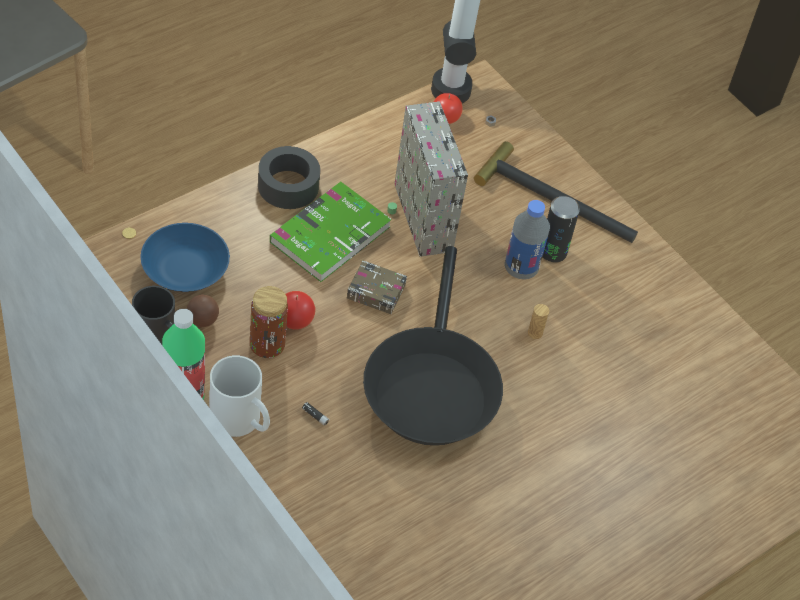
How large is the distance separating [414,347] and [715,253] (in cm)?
157.9

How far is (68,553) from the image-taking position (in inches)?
134.80

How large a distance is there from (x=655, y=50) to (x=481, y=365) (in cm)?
208.3

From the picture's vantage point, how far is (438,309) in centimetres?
289.1

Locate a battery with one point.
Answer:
(315, 413)

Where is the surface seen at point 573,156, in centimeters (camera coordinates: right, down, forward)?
(34.0, -28.1, 321.7)

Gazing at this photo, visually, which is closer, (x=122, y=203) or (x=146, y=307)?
(x=146, y=307)

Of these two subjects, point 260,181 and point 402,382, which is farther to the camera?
point 260,181

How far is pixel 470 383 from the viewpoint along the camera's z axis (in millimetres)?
2854

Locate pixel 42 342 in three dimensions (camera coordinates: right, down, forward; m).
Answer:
(-0.618, 0.073, 2.840)

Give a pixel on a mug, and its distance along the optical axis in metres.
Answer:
(237, 384), 2.767 metres

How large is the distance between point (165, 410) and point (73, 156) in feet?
6.402

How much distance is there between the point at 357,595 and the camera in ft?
8.489

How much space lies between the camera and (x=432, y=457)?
2758mm

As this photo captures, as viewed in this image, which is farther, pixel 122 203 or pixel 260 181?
pixel 122 203

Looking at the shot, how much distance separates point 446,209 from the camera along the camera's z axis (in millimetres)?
2931

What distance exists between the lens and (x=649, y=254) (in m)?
3.082

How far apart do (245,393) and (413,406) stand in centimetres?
28.7

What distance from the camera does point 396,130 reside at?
321.3cm
